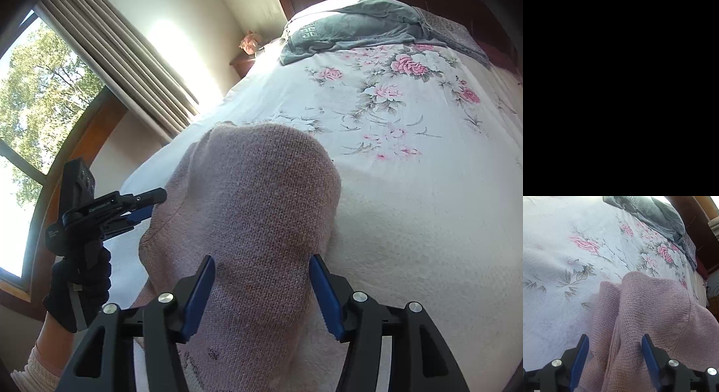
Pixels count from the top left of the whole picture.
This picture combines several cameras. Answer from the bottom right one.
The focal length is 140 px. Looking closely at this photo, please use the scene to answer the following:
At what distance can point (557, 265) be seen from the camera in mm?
207

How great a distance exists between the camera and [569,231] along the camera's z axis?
0.350 metres

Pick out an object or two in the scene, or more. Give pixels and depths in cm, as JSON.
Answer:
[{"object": "wooden headboard", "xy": [692, 205], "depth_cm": 110.5}, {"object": "grey garment", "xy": [643, 209], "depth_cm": 80.2}, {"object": "pink knit sweater", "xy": [659, 323], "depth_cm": 14.7}]

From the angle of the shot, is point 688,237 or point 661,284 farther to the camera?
point 688,237

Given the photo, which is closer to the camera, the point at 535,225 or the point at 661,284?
the point at 661,284

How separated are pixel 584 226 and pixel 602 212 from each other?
20.5 cm

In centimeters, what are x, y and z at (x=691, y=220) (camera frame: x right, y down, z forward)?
(81.1, -86.6, 123.3)

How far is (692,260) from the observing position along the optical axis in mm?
1234

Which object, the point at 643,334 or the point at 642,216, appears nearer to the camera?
the point at 643,334

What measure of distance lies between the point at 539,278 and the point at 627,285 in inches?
5.21

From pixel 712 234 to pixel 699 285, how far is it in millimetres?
719

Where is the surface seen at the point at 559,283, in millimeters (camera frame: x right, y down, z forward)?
(-96, -17, 193)

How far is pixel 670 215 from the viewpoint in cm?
91.5

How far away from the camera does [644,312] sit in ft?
0.473

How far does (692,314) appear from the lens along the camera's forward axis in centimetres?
15.8

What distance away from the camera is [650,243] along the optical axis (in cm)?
78.4

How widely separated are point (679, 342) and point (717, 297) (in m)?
2.596

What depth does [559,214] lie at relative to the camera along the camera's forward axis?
0.360m
